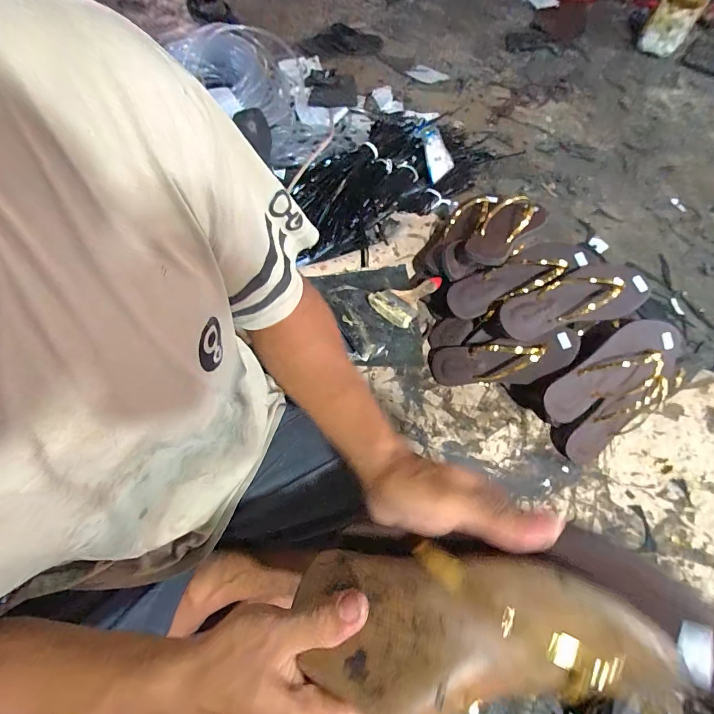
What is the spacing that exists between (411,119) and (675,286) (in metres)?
0.742

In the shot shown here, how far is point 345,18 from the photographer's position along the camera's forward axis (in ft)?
4.332

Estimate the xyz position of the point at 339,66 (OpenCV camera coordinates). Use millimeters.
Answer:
(-53, -874, 1120)

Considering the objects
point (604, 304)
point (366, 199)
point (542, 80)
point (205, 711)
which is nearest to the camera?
point (205, 711)

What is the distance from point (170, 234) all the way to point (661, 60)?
1.603 m

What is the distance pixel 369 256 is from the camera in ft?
2.514

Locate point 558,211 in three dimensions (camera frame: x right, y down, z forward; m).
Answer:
(0.478, -0.344, 0.884)

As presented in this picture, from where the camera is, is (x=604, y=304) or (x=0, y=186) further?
(x=604, y=304)

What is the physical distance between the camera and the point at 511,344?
2.032 ft

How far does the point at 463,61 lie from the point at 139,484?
1.418m

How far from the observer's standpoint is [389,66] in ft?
3.748

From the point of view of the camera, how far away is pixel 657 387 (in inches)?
22.86

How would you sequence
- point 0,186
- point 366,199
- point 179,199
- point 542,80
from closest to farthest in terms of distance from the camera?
point 0,186 < point 179,199 < point 366,199 < point 542,80

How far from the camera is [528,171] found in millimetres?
947

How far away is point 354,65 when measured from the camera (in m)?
1.114

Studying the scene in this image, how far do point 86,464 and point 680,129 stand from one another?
56.62 inches

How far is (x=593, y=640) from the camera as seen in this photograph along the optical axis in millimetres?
196

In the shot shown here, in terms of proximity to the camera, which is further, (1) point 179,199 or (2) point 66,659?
(2) point 66,659

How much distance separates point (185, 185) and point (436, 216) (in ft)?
2.394

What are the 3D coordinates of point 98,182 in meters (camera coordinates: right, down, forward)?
(-0.112, -0.076, 0.162)

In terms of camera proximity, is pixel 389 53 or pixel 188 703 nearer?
pixel 188 703

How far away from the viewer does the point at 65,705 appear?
23.9 cm

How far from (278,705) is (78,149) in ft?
1.014
